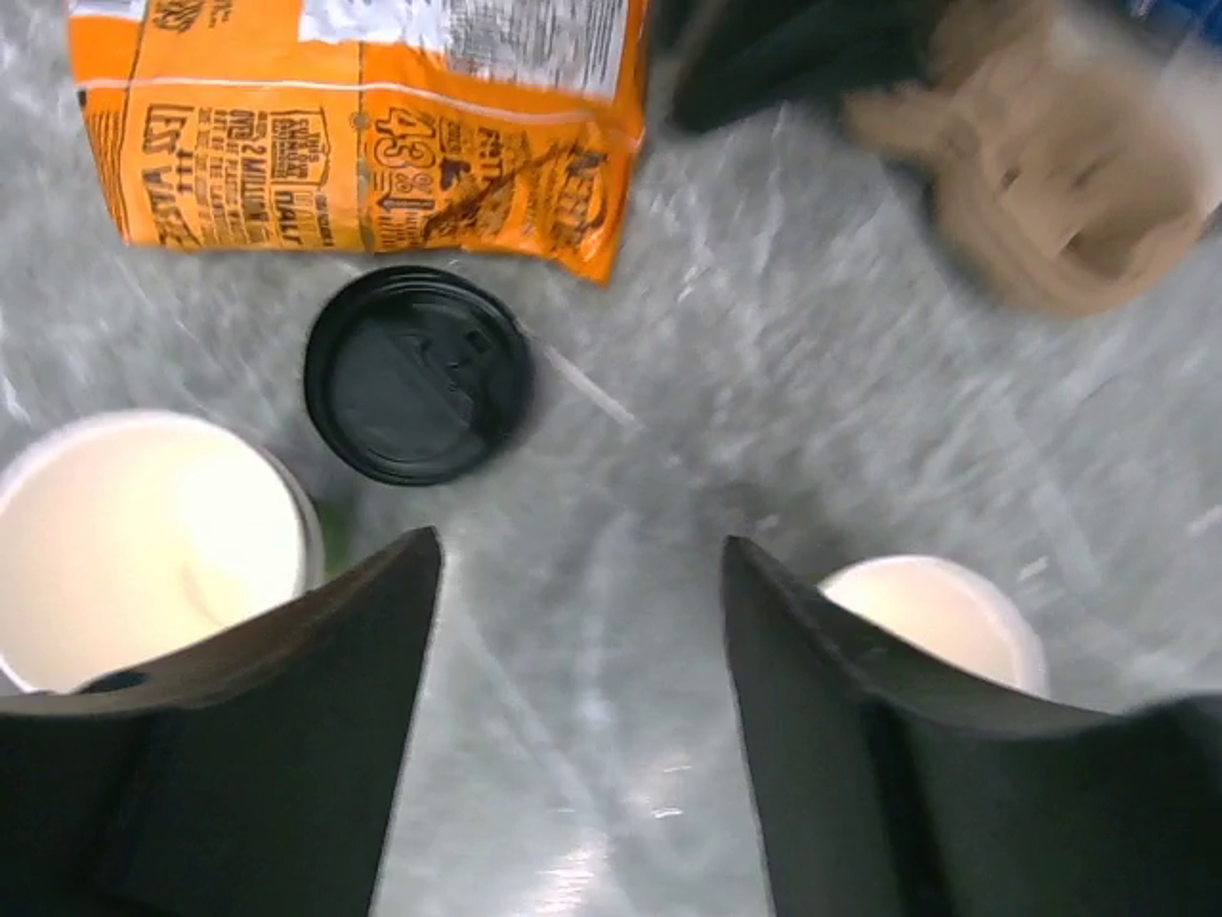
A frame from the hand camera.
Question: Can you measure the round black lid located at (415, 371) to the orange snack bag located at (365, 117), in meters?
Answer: I'd say 0.112 meters.

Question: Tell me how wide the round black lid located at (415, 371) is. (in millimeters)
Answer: About 96 millimeters.

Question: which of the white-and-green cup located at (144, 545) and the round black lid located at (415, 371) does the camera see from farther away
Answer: Farther: the round black lid

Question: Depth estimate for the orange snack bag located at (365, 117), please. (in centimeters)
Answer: Estimated at 32.0 centimeters.

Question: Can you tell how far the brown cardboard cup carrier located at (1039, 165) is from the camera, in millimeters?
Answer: 375 millimeters or so.

